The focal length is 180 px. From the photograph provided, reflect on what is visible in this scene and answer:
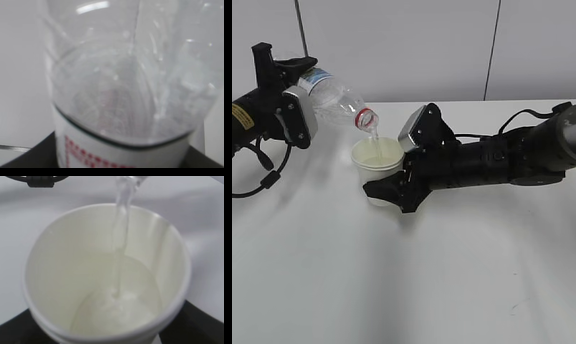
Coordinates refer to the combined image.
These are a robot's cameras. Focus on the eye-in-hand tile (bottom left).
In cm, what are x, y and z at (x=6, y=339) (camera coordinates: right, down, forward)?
(-3.6, 2.7, 6.2)

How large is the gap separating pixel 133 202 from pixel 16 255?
0.214m

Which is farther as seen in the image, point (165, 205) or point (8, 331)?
point (165, 205)

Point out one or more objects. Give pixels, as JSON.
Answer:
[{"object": "paper cup", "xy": [107, 278]}]

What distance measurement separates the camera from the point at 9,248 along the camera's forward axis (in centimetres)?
25.2

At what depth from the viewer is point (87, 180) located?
39.2cm

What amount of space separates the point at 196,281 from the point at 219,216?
146 millimetres

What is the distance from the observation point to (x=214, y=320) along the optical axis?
7.1cm

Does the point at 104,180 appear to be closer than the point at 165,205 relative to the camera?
No

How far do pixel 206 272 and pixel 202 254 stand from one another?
0.103ft

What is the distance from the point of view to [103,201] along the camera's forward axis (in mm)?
330

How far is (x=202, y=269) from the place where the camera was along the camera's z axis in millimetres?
213

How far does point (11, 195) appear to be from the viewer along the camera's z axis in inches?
14.20

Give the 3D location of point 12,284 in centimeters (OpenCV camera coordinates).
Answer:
(-11.7, 2.9, 21.0)

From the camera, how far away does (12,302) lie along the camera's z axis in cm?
19.5

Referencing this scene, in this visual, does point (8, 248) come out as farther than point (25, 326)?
Yes

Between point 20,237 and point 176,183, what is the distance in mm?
318

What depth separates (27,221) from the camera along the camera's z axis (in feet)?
0.970
